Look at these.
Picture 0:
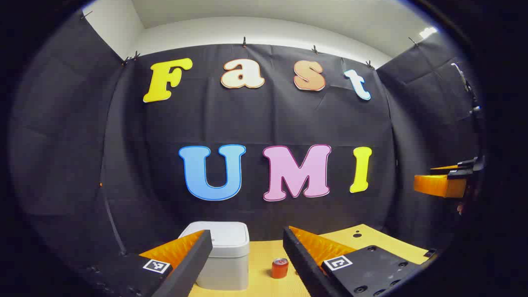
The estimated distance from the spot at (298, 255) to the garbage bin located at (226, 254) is 0.362 m.
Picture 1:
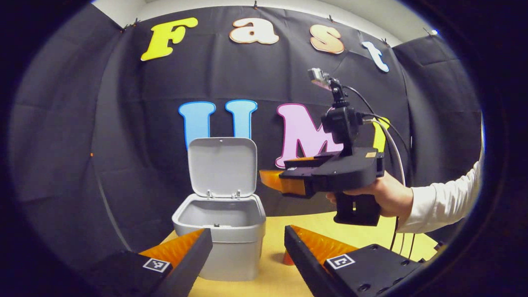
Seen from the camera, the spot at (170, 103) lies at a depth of 0.587 m.
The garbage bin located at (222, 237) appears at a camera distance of 0.282 m.
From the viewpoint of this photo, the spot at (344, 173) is 0.147 m away.
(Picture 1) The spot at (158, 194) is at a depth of 0.668 m.
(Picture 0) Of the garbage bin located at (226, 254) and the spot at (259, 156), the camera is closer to the garbage bin located at (226, 254).
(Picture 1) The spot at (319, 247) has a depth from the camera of 0.096 m.
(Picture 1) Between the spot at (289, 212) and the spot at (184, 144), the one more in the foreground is the spot at (184, 144).
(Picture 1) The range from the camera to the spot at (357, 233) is 0.574 m.
